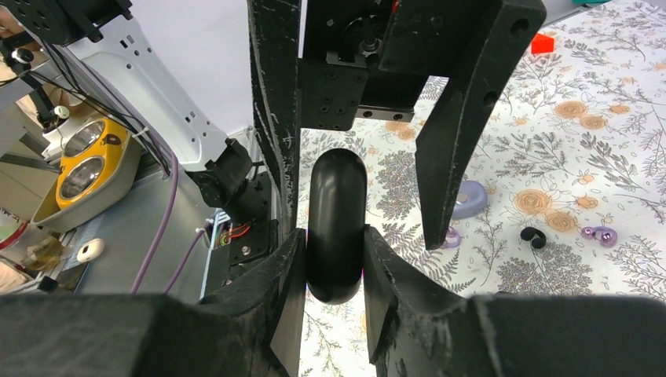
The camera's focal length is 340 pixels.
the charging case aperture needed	0.9 inches
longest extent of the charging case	2.5 inches
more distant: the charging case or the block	the block
